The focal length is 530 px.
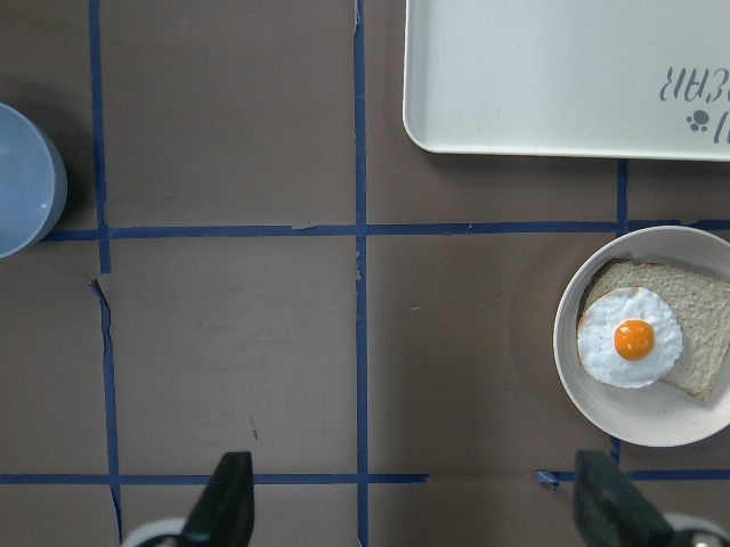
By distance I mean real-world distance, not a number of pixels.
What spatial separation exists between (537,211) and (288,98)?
0.254 meters

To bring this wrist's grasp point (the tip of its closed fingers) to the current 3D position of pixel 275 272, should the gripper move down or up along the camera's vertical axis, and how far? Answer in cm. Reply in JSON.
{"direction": "up", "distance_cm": 6.0}

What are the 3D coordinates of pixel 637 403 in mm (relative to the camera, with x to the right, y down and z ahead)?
(255, 122, 501)

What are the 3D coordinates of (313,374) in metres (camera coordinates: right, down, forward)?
(-0.053, 0.095, 0.507)

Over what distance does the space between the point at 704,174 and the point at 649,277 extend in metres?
0.111

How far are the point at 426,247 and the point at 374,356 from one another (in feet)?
0.374

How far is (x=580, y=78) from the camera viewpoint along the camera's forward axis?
0.482 metres

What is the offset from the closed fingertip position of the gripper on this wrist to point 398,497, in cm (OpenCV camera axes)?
(1.7, 15.8, 35.4)

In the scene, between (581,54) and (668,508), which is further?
(668,508)

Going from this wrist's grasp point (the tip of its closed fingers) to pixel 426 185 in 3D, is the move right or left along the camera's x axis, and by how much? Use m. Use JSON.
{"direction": "right", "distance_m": 0.041}

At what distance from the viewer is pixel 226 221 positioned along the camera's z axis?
0.497m

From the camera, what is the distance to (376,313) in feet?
1.646

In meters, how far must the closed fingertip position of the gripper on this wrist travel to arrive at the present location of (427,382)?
0.351

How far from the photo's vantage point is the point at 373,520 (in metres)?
0.516

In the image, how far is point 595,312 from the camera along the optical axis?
1.560ft

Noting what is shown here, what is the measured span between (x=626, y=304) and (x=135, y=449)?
1.579 feet

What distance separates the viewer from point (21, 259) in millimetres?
502

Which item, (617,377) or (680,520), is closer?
(617,377)

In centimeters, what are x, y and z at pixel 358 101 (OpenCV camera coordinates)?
(-0.9, -16.0, 48.7)

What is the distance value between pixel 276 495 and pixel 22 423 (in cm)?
25.8

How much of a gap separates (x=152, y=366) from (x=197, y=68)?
28.3 centimetres

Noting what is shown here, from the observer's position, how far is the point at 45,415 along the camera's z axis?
0.513 metres

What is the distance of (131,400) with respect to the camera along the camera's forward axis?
511 mm

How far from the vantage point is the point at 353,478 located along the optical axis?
51.3 centimetres
